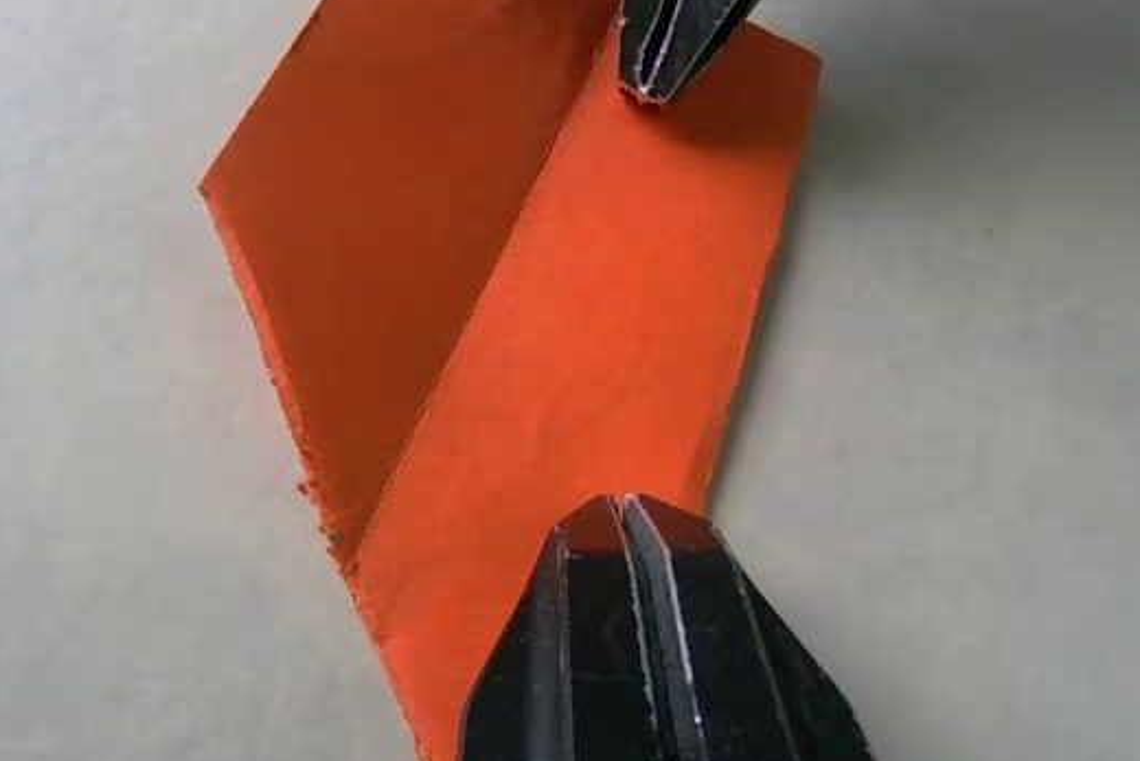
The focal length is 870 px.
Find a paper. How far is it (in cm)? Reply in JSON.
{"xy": [498, 264], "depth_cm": 12.0}
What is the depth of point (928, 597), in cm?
10.5
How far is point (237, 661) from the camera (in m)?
0.093
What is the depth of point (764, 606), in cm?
7.3
